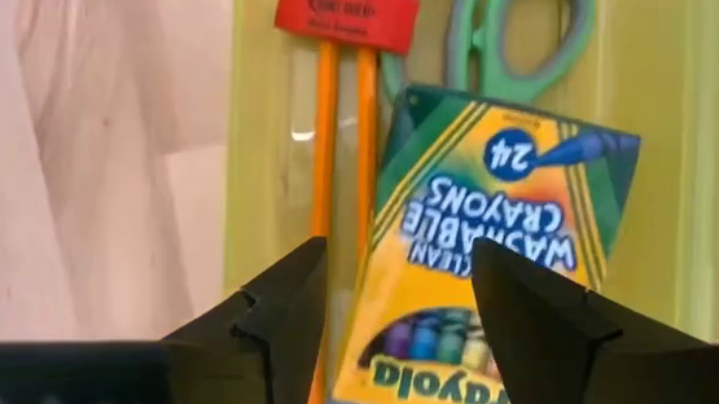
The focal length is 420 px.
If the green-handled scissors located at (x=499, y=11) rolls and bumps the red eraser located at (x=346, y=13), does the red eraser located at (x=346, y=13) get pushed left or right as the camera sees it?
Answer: Left
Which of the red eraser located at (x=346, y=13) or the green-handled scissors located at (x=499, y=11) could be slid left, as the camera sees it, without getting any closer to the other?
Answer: The red eraser
